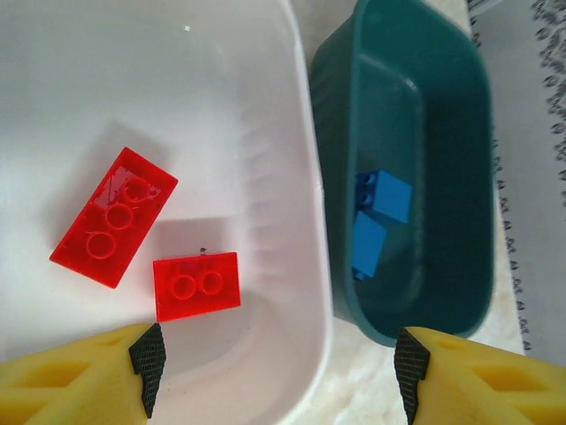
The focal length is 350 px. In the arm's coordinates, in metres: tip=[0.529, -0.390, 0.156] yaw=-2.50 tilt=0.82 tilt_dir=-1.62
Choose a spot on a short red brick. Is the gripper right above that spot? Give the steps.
Short red brick: at (196, 285)
Spot straight below the gripper: (164, 304)
Offset right in the picture ≈ 0.016 m
Offset up in the picture ≈ 0.010 m
Picture right, in the arm's axes = (cos(yaw), sin(yaw)) = (cos(-2.50), sin(-2.50)) = (-0.801, -0.598)
Picture up, in the arm's axes = (-sin(yaw), cos(yaw)) = (0.598, -0.801)
Move = offset right × picture right + offset up × picture up = 0.016 × (-0.801, -0.598) + 0.010 × (0.598, -0.801) = (-0.007, -0.018) m
Goal = tip + move = (0.529, -0.390) + (-0.007, -0.018) = (0.522, -0.408) m
Distance to move = √((-0.007)² + (-0.018)²) = 0.019 m
Lined up (within 0.02 m)? 0.019 < 0.02, so yes
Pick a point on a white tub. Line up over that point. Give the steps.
White tub: at (221, 71)
Spot straight below the gripper: (164, 304)
Offset right in the picture ≈ 0.034 m
Offset up in the picture ≈ 0.148 m
Picture right, in the arm's axes = (cos(yaw), sin(yaw)) = (cos(-2.50), sin(-2.50)) = (-0.801, -0.598)
Picture up, in the arm's axes = (-sin(yaw), cos(yaw)) = (0.598, -0.801)
Move = offset right × picture right + offset up × picture up = 0.034 × (-0.801, -0.598) + 0.148 × (0.598, -0.801) = (0.061, -0.139) m
Goal = tip + move = (0.529, -0.390) + (0.061, -0.139) = (0.590, -0.529) m
Distance to move = √(0.061² + (-0.139)²) = 0.152 m
Already lined up (within 0.02 m)? 0.152 ≥ 0.02, so no
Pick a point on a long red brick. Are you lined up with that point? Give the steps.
Long red brick: at (113, 217)
Spot straight below the gripper: (164, 304)
Offset right in the picture ≈ -0.028 m
Offset up in the picture ≈ 0.043 m
Picture right, in the arm's axes = (cos(yaw), sin(yaw)) = (cos(-2.50), sin(-2.50)) = (-0.801, -0.598)
Picture up, in the arm's axes = (-sin(yaw), cos(yaw)) = (0.598, -0.801)
Move = offset right × picture right + offset up × picture up = -0.028 × (-0.801, -0.598) + 0.043 × (0.598, -0.801) = (0.048, -0.018) m
Goal = tip + move = (0.529, -0.390) + (0.048, -0.018) = (0.577, -0.408) m
Distance to move = √(0.048² + (-0.018)²) = 0.051 m
Lined up (within 0.02 m)? 0.051 ≥ 0.02, so no
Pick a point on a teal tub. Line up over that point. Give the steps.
Teal tub: at (478, 177)
Spot straight below the gripper: (164, 304)
Offset right in the picture ≈ 0.247 m
Offset up in the picture ≈ 0.096 m
Picture right, in the arm's axes = (cos(yaw), sin(yaw)) = (cos(-2.50), sin(-2.50)) = (-0.801, -0.598)
Picture up, in the arm's axes = (-sin(yaw), cos(yaw)) = (0.598, -0.801)
Move = offset right × picture right + offset up × picture up = 0.247 × (-0.801, -0.598) + 0.096 × (0.598, -0.801) = (-0.140, -0.225) m
Goal = tip + move = (0.529, -0.390) + (-0.140, -0.225) = (0.389, -0.615) m
Distance to move = √((-0.140)² + (-0.225)²) = 0.265 m
Already lined up (within 0.02 m)? 0.265 ≥ 0.02, so no
